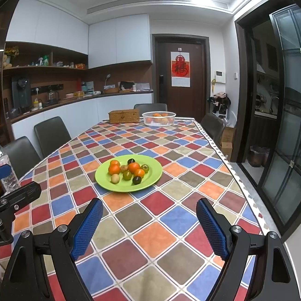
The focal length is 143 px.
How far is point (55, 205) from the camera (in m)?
0.33
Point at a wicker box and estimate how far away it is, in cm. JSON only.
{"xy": [124, 116], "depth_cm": 112.0}
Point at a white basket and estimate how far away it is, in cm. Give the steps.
Location: (158, 118)
Edge pixels: (143, 118), (174, 118)
Size in pixels = 174 - 143 = 31 px
Real size ≈ 23.1 cm
Depth = focal length · real size / size in pixels = 143 · 23.1 / 31 = 106.6 cm
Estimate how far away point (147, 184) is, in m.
0.39
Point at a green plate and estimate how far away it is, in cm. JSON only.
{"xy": [153, 179], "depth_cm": 41.1}
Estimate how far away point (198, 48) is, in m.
1.86
